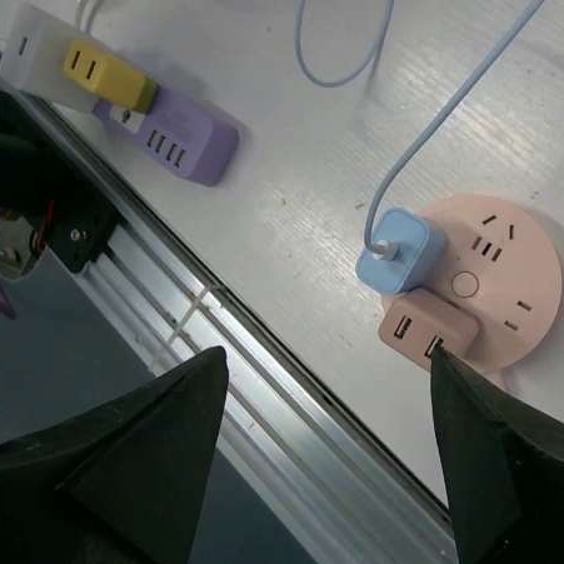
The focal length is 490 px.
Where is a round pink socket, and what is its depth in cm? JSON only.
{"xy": [499, 271], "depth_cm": 26.5}
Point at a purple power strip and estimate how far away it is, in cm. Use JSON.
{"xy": [179, 134], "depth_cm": 34.7}
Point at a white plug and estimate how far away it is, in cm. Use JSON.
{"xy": [40, 40], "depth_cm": 32.3}
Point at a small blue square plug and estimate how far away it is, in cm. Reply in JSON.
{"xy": [422, 240], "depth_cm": 23.9}
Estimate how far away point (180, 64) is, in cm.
38.3
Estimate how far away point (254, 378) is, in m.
0.364
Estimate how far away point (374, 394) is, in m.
0.328
